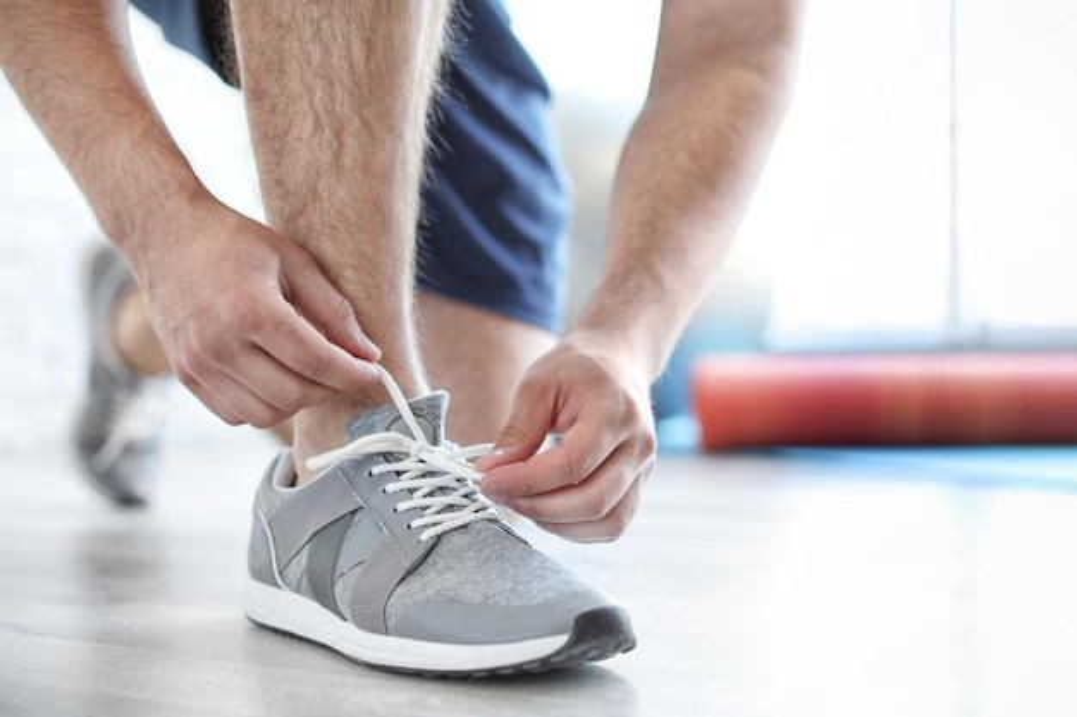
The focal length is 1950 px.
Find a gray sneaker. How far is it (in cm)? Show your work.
Pixel: (417, 561)
Endpoints: (258, 489), (627, 650)
Apparent span = sqrt((627 - 258)^2 + (650 - 489)^2) = 403 px
Real span: about 26.0 cm
Depth = focal length * real span / apparent span = 1950 * 26.0 / 403 = 125.8 cm
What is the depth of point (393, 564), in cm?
125.5
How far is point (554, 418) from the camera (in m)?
1.252
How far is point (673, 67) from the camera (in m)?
1.554
